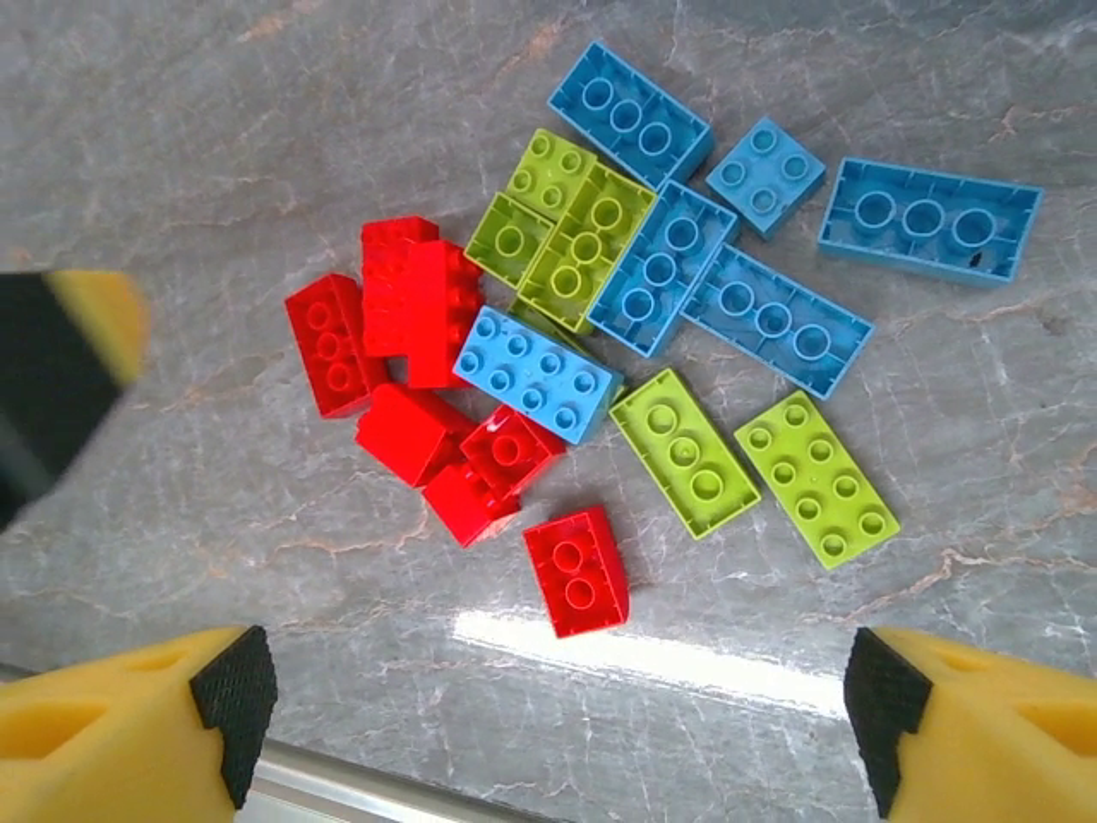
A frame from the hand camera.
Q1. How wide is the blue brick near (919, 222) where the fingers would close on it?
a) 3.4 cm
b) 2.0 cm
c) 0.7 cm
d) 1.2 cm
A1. a

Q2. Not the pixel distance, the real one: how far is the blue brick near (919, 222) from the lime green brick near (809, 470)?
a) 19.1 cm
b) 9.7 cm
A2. b

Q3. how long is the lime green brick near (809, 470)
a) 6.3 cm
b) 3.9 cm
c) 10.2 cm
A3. a

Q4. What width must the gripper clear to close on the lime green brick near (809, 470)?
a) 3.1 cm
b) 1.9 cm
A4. a

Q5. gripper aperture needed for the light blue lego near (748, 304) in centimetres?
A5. 3.1 cm

